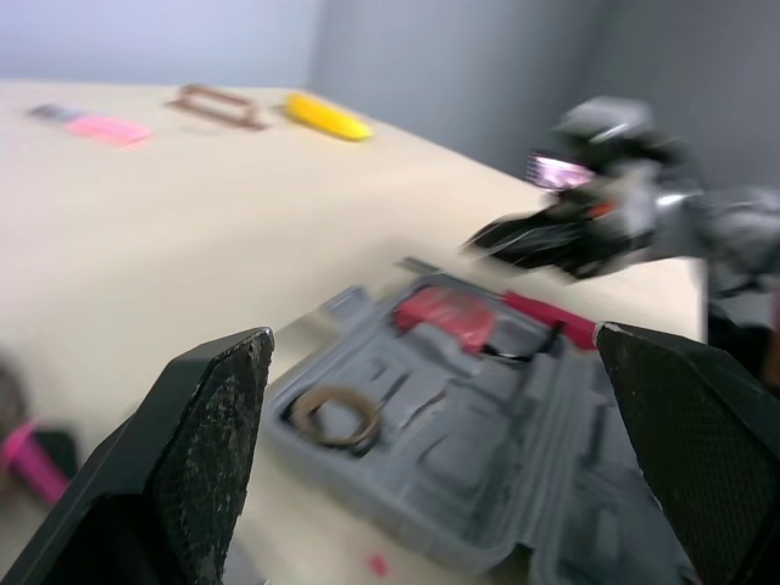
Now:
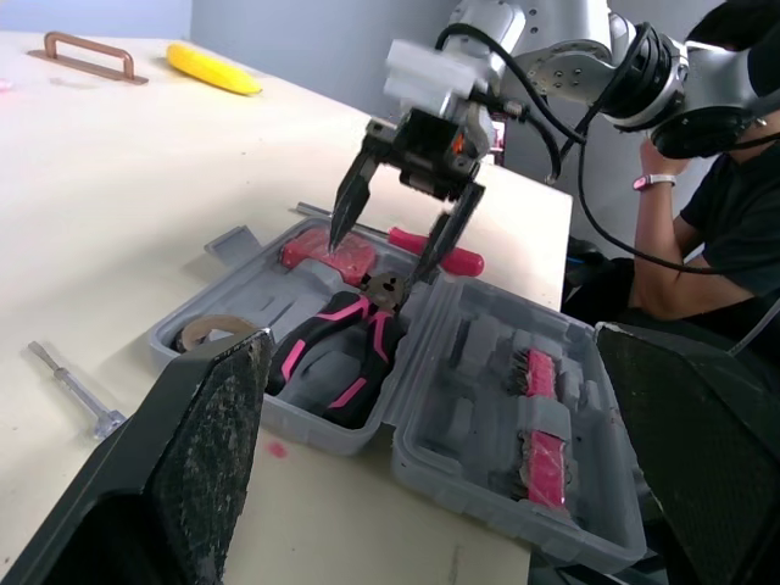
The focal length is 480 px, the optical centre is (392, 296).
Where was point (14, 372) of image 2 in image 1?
hidden
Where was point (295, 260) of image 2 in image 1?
[410, 323]
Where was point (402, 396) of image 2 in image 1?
[538, 506]
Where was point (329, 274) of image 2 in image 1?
[446, 341]
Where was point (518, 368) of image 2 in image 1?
hidden
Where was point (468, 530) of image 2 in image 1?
out of view
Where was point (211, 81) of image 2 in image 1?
[324, 127]
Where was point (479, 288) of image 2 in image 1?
hidden
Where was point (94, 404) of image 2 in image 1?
hidden
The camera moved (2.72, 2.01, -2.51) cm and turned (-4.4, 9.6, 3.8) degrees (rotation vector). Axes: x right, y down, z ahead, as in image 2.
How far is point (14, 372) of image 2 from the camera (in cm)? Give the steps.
Match in image 1: hidden, so can't triangulate
Depth by eye ≈ 22.4 cm
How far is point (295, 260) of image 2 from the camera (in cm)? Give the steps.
Match in image 1: (410, 323)
Lens distortion: small
Without the rotation = (410, 323) rotated by (4.4, -9.6, -3.8) degrees = (330, 288)
Parallax in x = 330 - 295 = 35 px
Pixels from centre = 330 - 392 = -62 px
Depth = (focal length · move right - pixels from centre · move ahead) / parallax = (480 · 2.72 - (-62) · (-2.51)) / 35 = (1305.6 - 155.62) / 35 = 1149.98 / 35 = 32.9 cm
